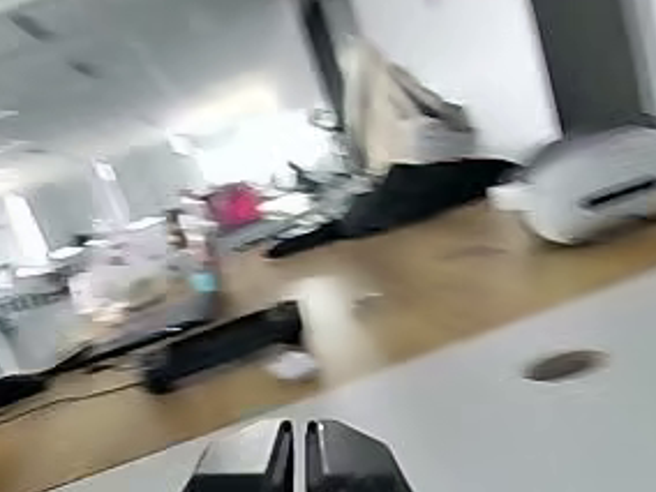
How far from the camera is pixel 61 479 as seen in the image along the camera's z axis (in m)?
0.559

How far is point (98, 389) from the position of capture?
2.797 feet

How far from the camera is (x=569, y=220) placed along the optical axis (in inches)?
29.73

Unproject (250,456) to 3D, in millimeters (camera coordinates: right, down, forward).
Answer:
(-9, 24, 79)

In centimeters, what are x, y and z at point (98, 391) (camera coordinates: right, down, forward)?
(-28.3, 17.6, 83.8)

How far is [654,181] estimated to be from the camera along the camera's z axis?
0.742 meters

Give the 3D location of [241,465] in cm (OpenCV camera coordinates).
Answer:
(-1.0, 2.5, 7.6)

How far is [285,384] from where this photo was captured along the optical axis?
0.624 m

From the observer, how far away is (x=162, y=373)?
735mm

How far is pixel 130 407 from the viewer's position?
0.714 meters

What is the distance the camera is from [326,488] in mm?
72

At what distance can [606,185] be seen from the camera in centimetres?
74.4
